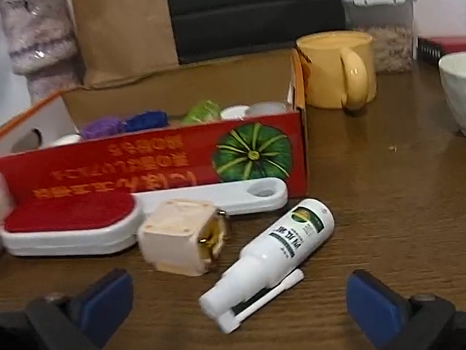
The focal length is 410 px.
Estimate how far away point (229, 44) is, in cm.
58.5
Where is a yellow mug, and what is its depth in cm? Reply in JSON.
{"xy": [340, 69], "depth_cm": 44.5}
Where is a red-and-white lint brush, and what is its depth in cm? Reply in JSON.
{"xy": [72, 228], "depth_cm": 27.9}
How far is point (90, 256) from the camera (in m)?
0.288
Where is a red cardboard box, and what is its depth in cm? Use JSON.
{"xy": [154, 168], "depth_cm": 30.9}
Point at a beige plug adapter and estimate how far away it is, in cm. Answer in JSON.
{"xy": [184, 236], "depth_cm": 24.0}
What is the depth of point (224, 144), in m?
0.295
